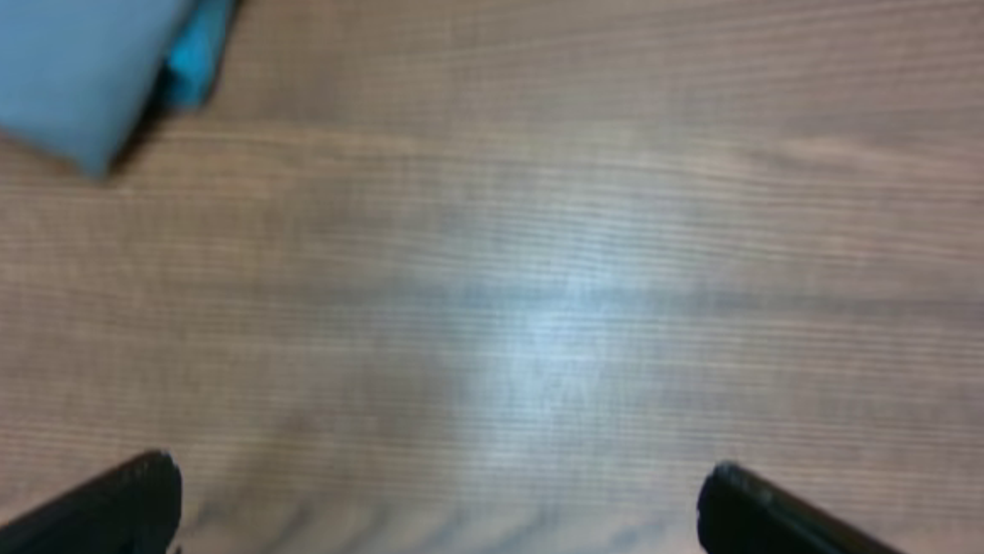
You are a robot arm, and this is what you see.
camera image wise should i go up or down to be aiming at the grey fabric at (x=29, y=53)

Up.

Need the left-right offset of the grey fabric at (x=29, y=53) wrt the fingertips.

Left: 14.5cm.

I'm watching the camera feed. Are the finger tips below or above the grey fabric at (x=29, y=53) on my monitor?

Below.

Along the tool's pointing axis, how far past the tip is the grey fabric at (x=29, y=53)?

13.8cm.

